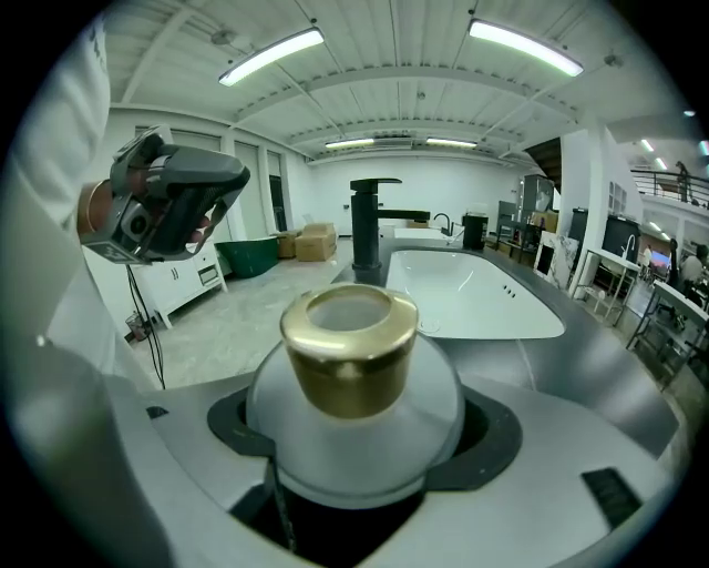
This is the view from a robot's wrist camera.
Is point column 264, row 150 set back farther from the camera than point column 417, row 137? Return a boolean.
false
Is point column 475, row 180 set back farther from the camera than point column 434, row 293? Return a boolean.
true
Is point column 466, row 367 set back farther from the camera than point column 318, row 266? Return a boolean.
false
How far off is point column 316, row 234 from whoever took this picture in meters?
3.32
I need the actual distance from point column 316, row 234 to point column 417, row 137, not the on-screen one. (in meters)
3.63
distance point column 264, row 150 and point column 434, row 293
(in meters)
4.45
